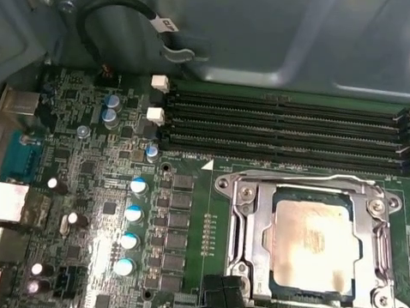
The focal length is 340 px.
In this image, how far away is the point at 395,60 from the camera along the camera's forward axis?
0.176 m

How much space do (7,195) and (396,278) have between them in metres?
0.194

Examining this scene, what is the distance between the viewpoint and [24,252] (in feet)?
0.548

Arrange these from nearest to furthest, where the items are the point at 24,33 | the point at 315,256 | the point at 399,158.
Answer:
the point at 24,33
the point at 315,256
the point at 399,158

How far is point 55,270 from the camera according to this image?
0.547ft

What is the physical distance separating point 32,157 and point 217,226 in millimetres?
106

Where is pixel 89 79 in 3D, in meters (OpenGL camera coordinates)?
(-0.070, 0.045, -0.205)

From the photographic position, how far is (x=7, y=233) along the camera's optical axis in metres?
0.149

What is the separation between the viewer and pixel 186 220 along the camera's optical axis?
172 mm

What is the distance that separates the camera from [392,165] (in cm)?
19.0

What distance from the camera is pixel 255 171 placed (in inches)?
7.40

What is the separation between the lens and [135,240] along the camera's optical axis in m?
0.166

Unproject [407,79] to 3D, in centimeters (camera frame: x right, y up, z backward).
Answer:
(11.3, 4.1, -19.0)

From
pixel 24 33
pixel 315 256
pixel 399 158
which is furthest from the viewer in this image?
pixel 399 158

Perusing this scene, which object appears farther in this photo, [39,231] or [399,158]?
[399,158]

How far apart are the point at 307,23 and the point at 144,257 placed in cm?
13.8

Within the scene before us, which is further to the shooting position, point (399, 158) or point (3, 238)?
point (399, 158)

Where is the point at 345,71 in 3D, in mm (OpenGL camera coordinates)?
(77, 45, -188)

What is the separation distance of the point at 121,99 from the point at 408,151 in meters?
0.164

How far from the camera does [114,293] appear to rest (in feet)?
0.542

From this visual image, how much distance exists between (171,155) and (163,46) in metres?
0.059

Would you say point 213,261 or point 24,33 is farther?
point 213,261

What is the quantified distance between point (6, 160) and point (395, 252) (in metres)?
0.208
